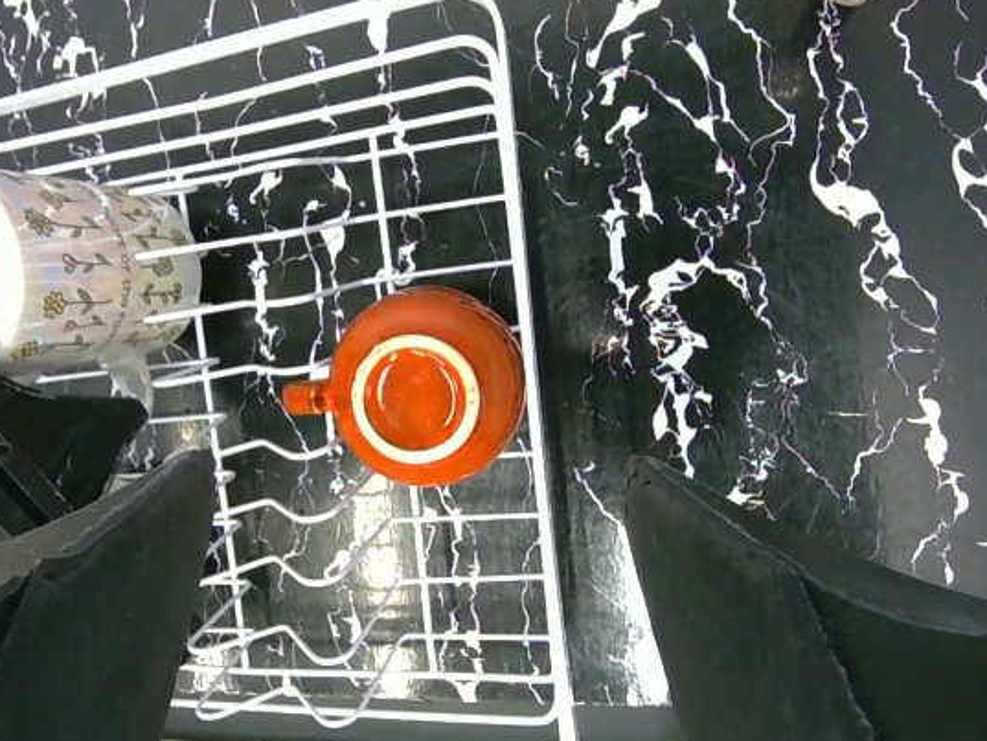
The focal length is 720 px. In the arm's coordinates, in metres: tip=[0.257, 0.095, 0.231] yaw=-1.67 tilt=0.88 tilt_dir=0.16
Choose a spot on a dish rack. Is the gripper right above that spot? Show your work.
Dish rack: pixel (331, 149)
Where the gripper would land: (526, 418)
Offset right in the image ≈ -0.114 m
Offset up in the image ≈ 0.134 m
Image right, in the arm's axes = (cos(yaw), sin(yaw)) = (cos(-1.67), sin(-1.67)) = (-0.099, -0.995)
Image up, in the arm's axes = (-sin(yaw), cos(yaw)) = (0.995, -0.099)
Move = offset right · image right + offset up · image up = -0.114 · (-0.099, -0.995) + 0.134 · (0.995, -0.099) = (0.145, 0.100) m
Target = tip + move = (0.257, 0.095) + (0.145, 0.100) = (0.402, 0.195) m
Distance to move = √(0.145² + 0.100²) = 0.176 m
Lined up (within 0.02 m)? 0.176 ≥ 0.02, so no
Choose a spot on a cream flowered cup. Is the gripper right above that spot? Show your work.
Cream flowered cup: pixel (24, 265)
Where the gripper would land: (526, 418)
Offset right in the image ≈ -0.182 m
Offset up in the image ≈ 0.060 m
Image right, in the arm's axes = (cos(yaw), sin(yaw)) = (cos(-1.67), sin(-1.67)) = (-0.099, -0.995)
Image up, in the arm's axes = (-sin(yaw), cos(yaw)) = (0.995, -0.099)
Move = offset right · image right + offset up · image up = -0.182 · (-0.099, -0.995) + 0.060 · (0.995, -0.099) = (0.078, 0.175) m
Target = tip + move = (0.257, 0.095) + (0.078, 0.175) = (0.335, 0.270) m
Distance to move = √(0.078² + 0.175²) = 0.192 m
Lined up (within 0.02 m)? 0.192 ≥ 0.02, so no
